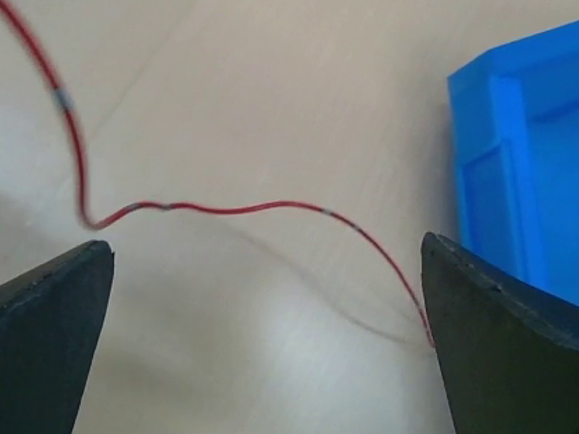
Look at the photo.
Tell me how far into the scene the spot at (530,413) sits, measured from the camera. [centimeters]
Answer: ~8.6cm.
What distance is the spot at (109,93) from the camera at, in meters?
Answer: ~0.234m.
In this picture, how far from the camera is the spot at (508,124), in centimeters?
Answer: ~22.5cm.
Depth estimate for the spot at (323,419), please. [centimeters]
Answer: ~24.1cm.
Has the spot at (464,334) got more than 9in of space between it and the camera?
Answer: No.
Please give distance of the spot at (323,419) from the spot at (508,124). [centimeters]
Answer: ~14.7cm.
